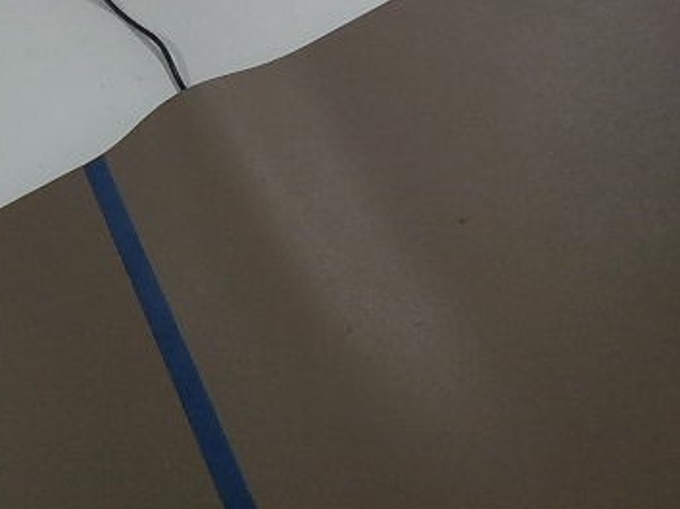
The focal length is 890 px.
the surface at x=214, y=41 or the surface at x=281, y=498 nearer to camera
the surface at x=281, y=498
The surface at x=567, y=310 — depth (centimeters)?
31.8 centimeters
The surface at x=191, y=35 from the surface at x=102, y=39, distance (centimeters)?
6.1 centimeters
How far does the camera sit from the surface at x=559, y=496 (centimeters)?
29.1 centimeters
Tell me how far into the scene the surface at x=102, y=39 sits, measured from the camera. Measure in centimeters.
57.6 centimeters
How much further from the lens than the surface at x=129, y=189 is the surface at x=191, y=35 (centimeters)?
17.8 centimeters
Straight-line distance, the surface at x=281, y=498 to the surface at x=129, y=189 (centimeters)?
15.0 centimeters
